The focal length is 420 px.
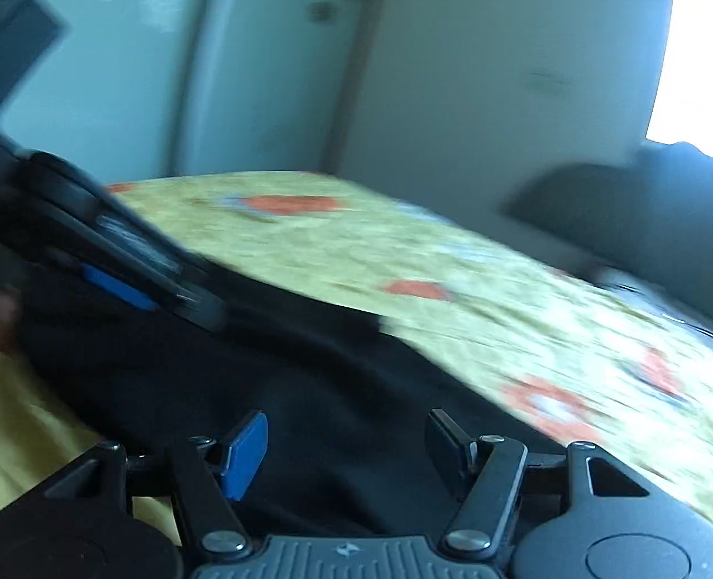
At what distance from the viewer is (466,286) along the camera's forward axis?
52.3cm

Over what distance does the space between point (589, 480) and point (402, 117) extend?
1659 millimetres

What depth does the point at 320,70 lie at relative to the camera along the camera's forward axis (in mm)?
1416

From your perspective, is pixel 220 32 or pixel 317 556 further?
pixel 220 32

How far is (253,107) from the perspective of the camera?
1207 millimetres

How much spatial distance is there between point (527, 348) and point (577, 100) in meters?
1.294

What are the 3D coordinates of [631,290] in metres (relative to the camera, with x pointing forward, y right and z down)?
(1.010, 0.783, -0.011)

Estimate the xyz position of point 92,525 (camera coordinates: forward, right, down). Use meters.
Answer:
(0.049, -0.043, 0.037)

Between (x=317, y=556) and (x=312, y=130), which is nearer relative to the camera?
(x=317, y=556)

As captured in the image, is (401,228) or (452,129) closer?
(401,228)

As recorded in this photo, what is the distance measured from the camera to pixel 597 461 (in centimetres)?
7.6

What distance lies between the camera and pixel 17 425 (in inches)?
6.00

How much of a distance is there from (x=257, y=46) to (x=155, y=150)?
0.447 m

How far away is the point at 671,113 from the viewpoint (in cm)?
112.3

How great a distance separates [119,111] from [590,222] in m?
1.498

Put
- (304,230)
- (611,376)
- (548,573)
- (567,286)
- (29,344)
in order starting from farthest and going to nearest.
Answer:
(567,286) → (304,230) → (611,376) → (29,344) → (548,573)

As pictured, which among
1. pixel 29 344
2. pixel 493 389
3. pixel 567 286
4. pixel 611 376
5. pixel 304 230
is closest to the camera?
pixel 29 344

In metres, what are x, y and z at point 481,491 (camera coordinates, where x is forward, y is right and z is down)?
(0.068, 0.023, 0.037)

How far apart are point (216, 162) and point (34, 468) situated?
116.3 cm

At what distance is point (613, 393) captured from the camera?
36.8 centimetres

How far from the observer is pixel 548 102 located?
130.8 cm

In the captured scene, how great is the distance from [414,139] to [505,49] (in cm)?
51.9

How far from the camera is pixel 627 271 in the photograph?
1.284m
